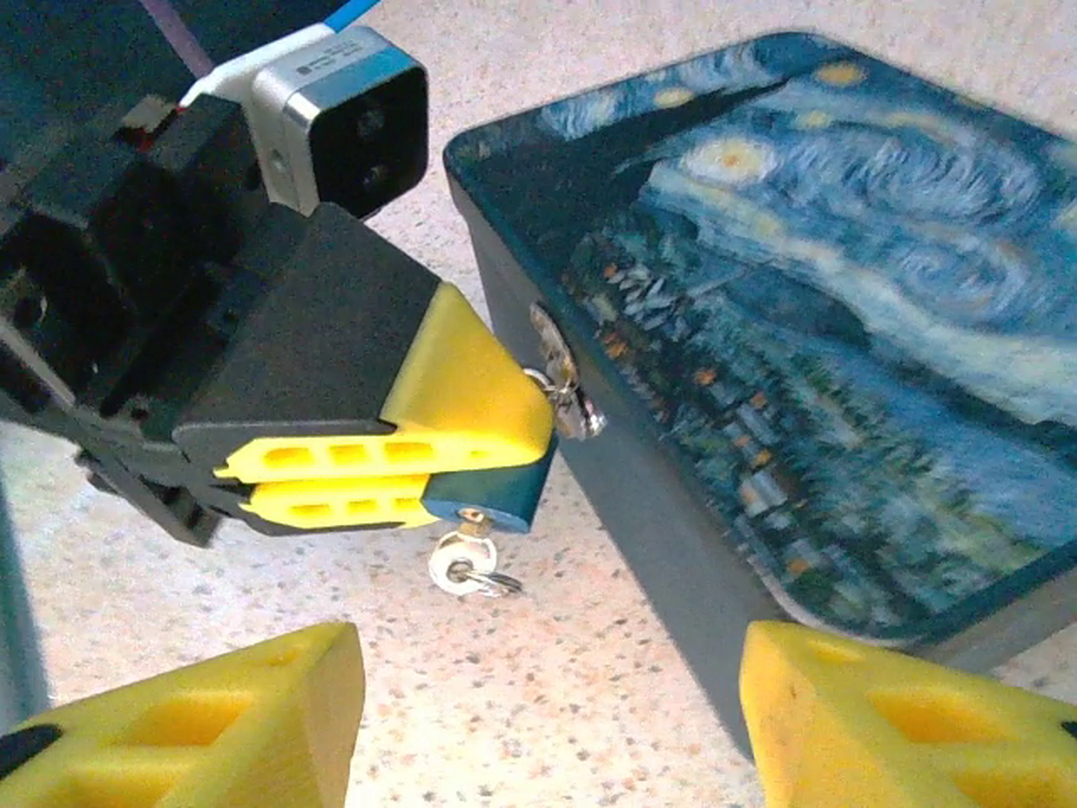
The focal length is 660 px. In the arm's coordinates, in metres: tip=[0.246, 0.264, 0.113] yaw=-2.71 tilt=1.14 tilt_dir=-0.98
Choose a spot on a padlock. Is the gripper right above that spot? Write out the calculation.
Padlock: at (488, 492)
Going straight down, the gripper lands at: (681, 771)
Error right in the picture ≈ -0.019 m
Error up in the picture ≈ 0.042 m
Picture right, in the arm's axes = (cos(yaw), sin(yaw)) = (cos(-2.71), sin(-2.71)) = (-0.908, -0.418)
Picture up, in the arm's axes = (-sin(yaw), cos(yaw)) = (0.418, -0.908)
Move = error right × picture right + error up × picture up = -0.019 × (-0.908, -0.418) + 0.042 × (0.418, -0.908) = (0.035, -0.030) m
Target = tip + move = (0.246, 0.264) + (0.035, -0.030) = (0.281, 0.234) m
Distance to move = √(0.035² + (-0.030)²) = 0.046 m
Lined up (within 0.02 m)? 0.046 ≥ 0.02, so no
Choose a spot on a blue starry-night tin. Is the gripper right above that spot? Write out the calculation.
Blue starry-night tin: at (842, 318)
Going straight down, the gripper lands at: (681, 771)
Error right in the picture ≈ 0.057 m
Error up in the picture ≈ 0.069 m
Picture right, in the arm's axes = (cos(yaw), sin(yaw)) = (cos(-2.71), sin(-2.71)) = (-0.908, -0.418)
Picture up, in the arm's axes = (-sin(yaw), cos(yaw)) = (0.418, -0.908)
Move = error right × picture right + error up × picture up = 0.057 × (-0.908, -0.418) + 0.069 × (0.418, -0.908) = (-0.023, -0.086) m
Target = tip + move = (0.246, 0.264) + (-0.023, -0.086) = (0.223, 0.178) m
Distance to move = √((-0.023)² + (-0.086)²) = 0.089 m
Lined up (within 0.02 m)? 0.089 ≥ 0.02, so no
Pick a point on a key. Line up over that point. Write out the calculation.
Key: at (460, 564)
Going straight down, the gripper lands at: (681, 771)
Error right in the picture ≈ -0.031 m
Error up in the picture ≈ 0.032 m
Picture right, in the arm's axes = (cos(yaw), sin(yaw)) = (cos(-2.71), sin(-2.71)) = (-0.908, -0.418)
Picture up, in the arm's axes = (-sin(yaw), cos(yaw)) = (0.418, -0.908)
Move = error right × picture right + error up × picture up = -0.031 × (-0.908, -0.418) + 0.032 × (0.418, -0.908) = (0.042, -0.016) m
Target = tip + move = (0.246, 0.264) + (0.042, -0.016) = (0.288, 0.248) m
Distance to move = √(0.042² + (-0.016)²) = 0.045 m
Lined up before the move (within 0.02 m)? 0.045 ≥ 0.02, so no
